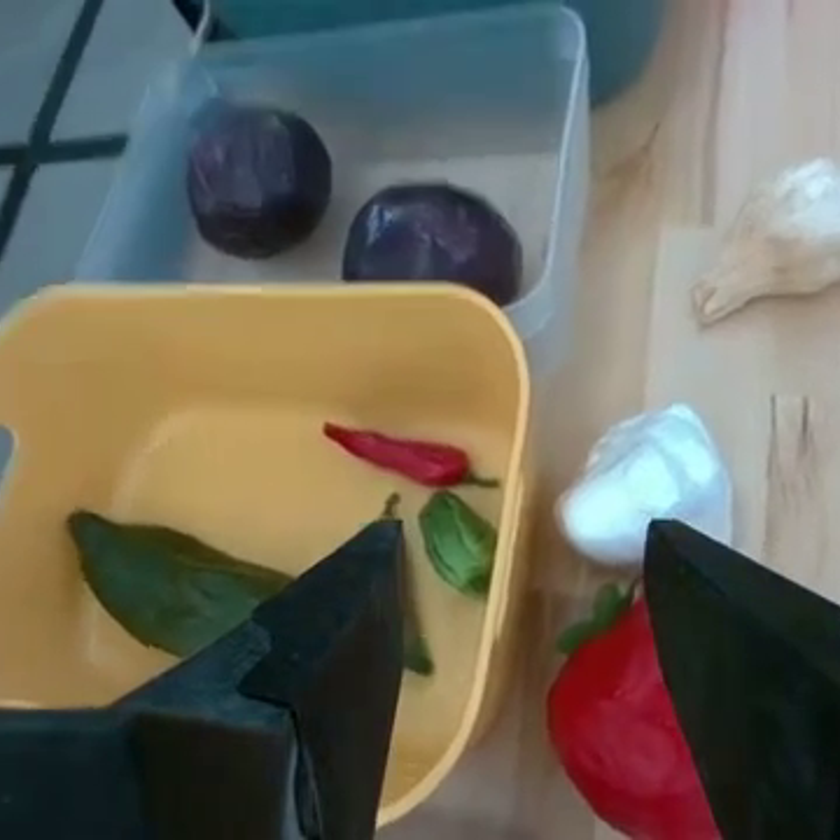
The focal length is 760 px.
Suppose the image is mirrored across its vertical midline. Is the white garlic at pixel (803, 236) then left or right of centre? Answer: Left.
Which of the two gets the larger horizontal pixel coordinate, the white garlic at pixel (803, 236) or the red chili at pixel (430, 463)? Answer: The white garlic.
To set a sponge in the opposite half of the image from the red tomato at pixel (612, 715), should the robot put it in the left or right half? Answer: Left.
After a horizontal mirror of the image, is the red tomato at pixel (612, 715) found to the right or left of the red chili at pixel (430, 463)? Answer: Left.
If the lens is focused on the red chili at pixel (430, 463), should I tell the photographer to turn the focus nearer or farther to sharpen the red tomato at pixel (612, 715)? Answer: Nearer.
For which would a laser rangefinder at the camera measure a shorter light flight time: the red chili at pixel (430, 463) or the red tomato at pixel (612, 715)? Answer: The red tomato.
